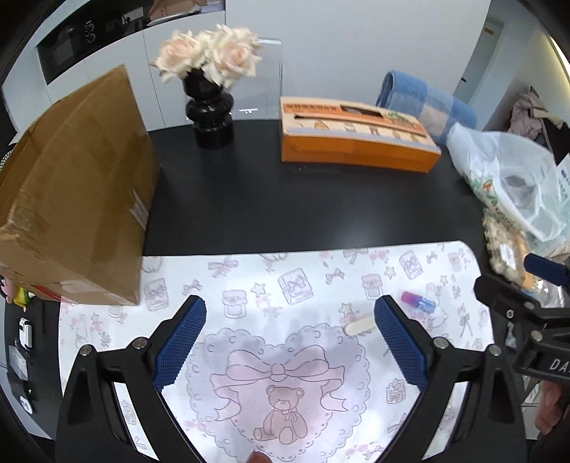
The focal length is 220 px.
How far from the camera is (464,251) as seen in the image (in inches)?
12.98

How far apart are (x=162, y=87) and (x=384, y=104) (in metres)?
1.092

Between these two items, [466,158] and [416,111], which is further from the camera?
[416,111]

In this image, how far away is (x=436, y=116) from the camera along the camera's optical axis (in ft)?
1.839

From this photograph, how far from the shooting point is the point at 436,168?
0.437 meters

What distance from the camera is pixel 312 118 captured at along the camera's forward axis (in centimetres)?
34.9

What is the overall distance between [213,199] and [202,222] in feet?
0.144

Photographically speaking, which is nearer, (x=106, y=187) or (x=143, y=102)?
(x=106, y=187)

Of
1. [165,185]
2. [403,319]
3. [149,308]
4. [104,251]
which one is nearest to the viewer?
[403,319]

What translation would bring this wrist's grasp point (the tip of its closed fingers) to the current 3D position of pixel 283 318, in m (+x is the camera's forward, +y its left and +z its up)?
(0.126, 0.008, -0.067)

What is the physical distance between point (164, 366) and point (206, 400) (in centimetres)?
20.6

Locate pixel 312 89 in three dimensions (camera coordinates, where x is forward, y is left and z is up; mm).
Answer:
(1014, -124, 807)

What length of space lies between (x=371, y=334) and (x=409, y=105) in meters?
0.688

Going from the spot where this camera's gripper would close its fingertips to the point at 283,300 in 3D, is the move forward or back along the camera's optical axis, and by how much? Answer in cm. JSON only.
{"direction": "forward", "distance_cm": 13.7}

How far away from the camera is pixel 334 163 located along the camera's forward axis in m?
0.392

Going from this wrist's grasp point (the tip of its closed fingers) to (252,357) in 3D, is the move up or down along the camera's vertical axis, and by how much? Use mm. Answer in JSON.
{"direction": "down", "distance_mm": 110}

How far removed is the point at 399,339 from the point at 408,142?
0.396m

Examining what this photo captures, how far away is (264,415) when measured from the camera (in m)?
0.195

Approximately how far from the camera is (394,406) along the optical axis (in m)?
0.203

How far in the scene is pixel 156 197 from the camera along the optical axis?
0.324m

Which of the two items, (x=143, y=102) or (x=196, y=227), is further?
(x=143, y=102)

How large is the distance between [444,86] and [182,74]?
1558 mm

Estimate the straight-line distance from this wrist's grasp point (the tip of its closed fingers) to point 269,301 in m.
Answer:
0.145

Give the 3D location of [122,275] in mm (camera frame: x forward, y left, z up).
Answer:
(208, 206, -49)

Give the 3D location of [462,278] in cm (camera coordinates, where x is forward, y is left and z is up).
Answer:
(30.2, -31.0, -7.8)

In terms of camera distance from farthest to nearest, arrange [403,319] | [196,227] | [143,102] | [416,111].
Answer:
1. [143,102]
2. [416,111]
3. [196,227]
4. [403,319]

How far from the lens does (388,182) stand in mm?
385
